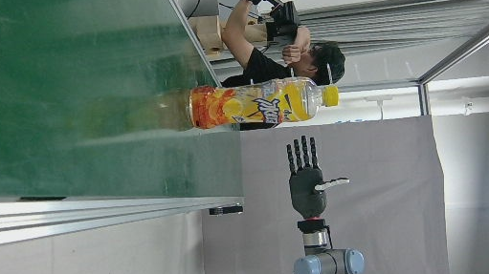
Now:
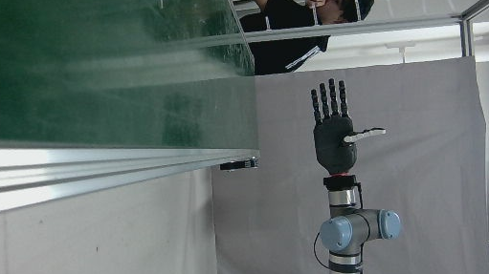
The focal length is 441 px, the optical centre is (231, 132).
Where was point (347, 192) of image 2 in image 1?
[319, 234]
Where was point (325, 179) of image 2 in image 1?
[299, 223]
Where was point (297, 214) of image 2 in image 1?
[278, 255]
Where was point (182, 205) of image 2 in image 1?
[175, 245]
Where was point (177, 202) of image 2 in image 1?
[171, 243]
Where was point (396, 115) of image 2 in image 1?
[365, 165]
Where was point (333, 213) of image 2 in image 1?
[307, 253]
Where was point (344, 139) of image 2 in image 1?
[315, 188]
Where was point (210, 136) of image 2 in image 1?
[199, 187]
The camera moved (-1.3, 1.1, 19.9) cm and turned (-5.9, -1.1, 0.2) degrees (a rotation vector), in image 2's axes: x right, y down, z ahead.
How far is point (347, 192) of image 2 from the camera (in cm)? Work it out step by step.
Same point in image 1: (319, 234)
Lens distortion: small
With the camera's turn undone = (319, 234) rotated by (5.9, 1.1, -0.2) degrees = (326, 187)
Shift in x = 326 - 347 = -21 px
Pixels from centre = 326 - 231 = 95 px
Depth = (focal length * move right - pixels from centre * move ahead) / shift = (441 * (-1.3) - 95 * 19.9) / (-21) = (-573.3 - 1890.5) / (-21) = -2463.8 / (-21) = 117.3 cm
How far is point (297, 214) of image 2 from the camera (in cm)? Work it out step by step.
Same point in image 1: (278, 255)
Lens distortion: small
With the camera's turn undone = (278, 255) rotated by (5.9, 1.1, -0.2) degrees = (286, 207)
Shift in x = 286 - 297 = -11 px
Pixels from centre = 286 - 231 = 55 px
Depth = (focal length * move right - pixels from centre * move ahead) / shift = (441 * (-1.3) - 55 * 19.9) / (-11) = (-573.3 - 1094.5) / (-11) = -1667.8 / (-11) = 151.6 cm
